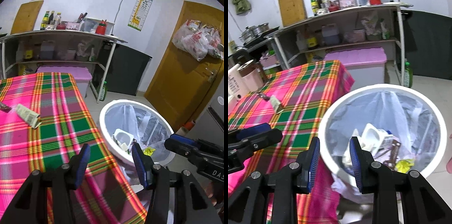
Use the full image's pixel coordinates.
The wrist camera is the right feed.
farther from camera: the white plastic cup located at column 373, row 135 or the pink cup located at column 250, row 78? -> pink cup
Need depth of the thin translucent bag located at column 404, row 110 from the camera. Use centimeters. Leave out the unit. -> 29.5
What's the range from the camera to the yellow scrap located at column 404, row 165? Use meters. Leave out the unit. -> 0.227
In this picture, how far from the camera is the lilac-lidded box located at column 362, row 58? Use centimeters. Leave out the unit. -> 91.7
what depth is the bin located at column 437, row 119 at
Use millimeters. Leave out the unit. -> 195
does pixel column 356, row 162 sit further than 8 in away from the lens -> Nope
